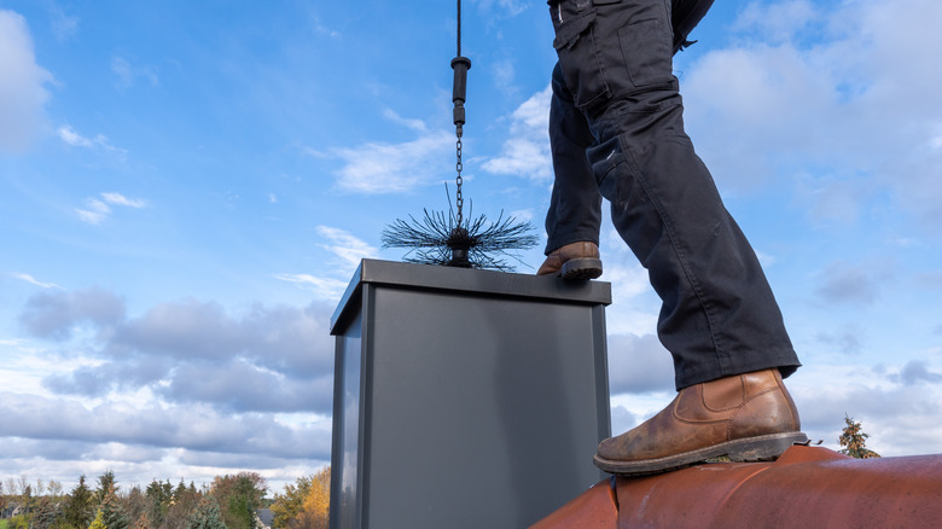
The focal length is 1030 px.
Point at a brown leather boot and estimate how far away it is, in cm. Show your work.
Location: (710, 426)
Endpoints: (594, 460), (792, 405)
Size in pixels = √((792 − 594)² + (460 − 405)²) = 205 px
True size ≈ 29.2 cm
Distance from the camera = focal length × true size ÷ size in pixels = 1030 × 29.2 ÷ 205 = 146.7 cm
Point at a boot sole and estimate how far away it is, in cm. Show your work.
Location: (715, 451)
Endpoints: (599, 468), (807, 441)
Size in pixels = √((807 − 599)² + (468 − 441)²) = 210 px
True size ≈ 29.3 cm
Distance from the camera = focal length × true size ÷ size in pixels = 1030 × 29.3 ÷ 210 = 143.7 cm
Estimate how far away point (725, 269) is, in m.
1.501
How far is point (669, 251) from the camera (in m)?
1.534
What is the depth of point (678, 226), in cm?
153.2
